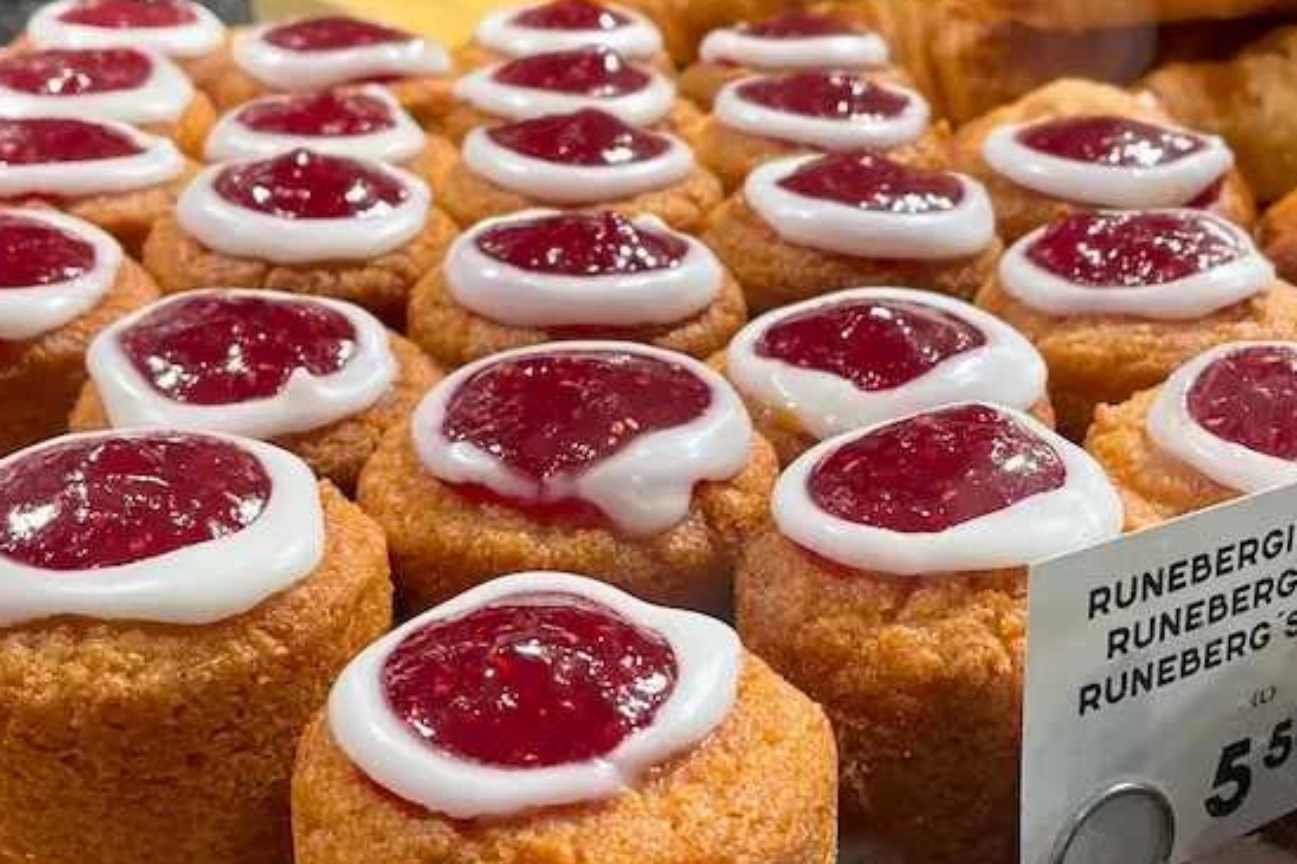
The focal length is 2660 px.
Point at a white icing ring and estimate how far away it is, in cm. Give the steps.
Location: (536, 787)
Edges: (337, 744), (739, 668)
Apparent span = √((739 − 337)² + (744 − 668)²) = 409 px
Real span ≈ 4.7 cm
Depth = focal length × real span ÷ apparent span = 2660 × 4.7 ÷ 409 = 30.6 cm
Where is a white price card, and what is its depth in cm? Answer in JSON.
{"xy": [1231, 666], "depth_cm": 32.8}
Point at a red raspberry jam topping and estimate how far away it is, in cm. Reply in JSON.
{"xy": [114, 500], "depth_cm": 33.8}
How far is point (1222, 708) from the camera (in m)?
0.331
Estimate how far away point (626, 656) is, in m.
0.312
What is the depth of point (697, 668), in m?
0.315
